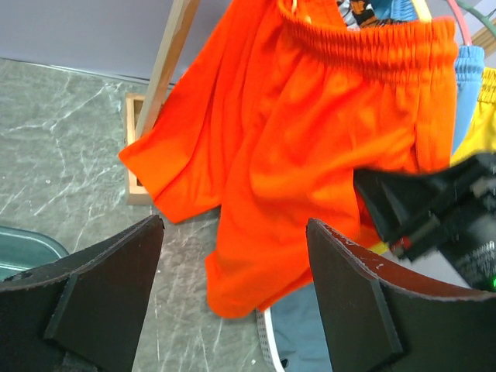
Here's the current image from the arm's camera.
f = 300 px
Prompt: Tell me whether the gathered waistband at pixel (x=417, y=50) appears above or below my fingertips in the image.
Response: above

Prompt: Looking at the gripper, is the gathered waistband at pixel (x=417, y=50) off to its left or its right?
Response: right

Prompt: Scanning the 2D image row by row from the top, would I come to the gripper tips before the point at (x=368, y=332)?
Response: yes

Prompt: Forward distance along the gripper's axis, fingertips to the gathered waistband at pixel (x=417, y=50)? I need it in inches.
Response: 5.9

